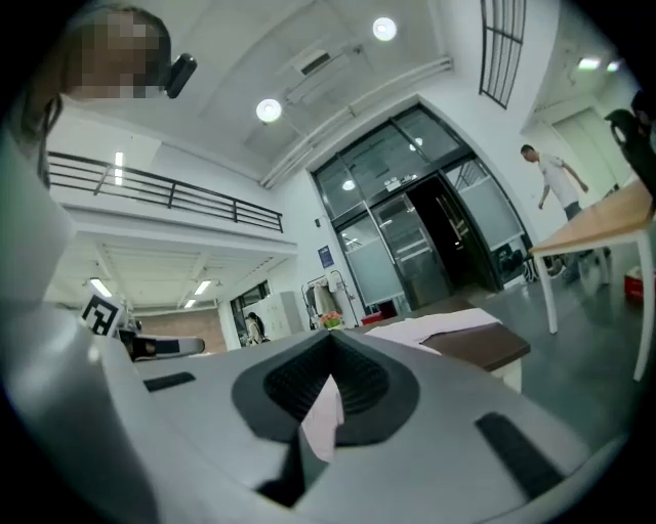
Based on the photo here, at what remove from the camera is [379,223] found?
3.06 m

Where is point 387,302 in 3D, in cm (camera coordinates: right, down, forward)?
(117.6, 95.3, 297.1)

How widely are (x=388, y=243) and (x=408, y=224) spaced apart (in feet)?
1.71

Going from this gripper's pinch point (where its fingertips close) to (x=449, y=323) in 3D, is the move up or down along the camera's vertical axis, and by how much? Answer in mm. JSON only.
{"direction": "down", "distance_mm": 225}

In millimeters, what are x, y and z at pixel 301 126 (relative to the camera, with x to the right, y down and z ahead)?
(-754, -3449, 3370)

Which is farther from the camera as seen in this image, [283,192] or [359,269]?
[283,192]

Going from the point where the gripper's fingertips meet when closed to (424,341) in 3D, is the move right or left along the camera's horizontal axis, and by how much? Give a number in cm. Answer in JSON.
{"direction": "right", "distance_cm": 36.5}

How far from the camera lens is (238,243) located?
2526mm

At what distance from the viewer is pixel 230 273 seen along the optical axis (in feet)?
13.58

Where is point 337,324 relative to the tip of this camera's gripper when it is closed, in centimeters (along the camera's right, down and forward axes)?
(6.4, 47.0, 100.1)

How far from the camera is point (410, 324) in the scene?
0.70 metres

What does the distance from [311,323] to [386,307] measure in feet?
5.35

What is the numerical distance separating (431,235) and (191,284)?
5.90 metres

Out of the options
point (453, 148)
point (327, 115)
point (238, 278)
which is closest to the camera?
point (453, 148)

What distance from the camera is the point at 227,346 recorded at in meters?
5.47

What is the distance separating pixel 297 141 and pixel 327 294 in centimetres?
422.1

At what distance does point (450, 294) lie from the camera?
7.550 feet

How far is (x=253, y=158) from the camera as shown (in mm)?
3838

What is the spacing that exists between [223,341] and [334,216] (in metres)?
6.88

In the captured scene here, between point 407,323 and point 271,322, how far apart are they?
3594 millimetres

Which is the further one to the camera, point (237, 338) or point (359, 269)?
point (237, 338)

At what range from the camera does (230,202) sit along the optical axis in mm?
2948

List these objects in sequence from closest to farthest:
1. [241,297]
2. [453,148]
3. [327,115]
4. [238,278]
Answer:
[453,148], [327,115], [238,278], [241,297]

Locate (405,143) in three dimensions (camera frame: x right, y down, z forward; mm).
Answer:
(1721, -2573, 2881)

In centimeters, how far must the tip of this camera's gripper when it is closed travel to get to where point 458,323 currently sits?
65.5

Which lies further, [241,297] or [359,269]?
[241,297]

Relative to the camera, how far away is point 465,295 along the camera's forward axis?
7.717 feet
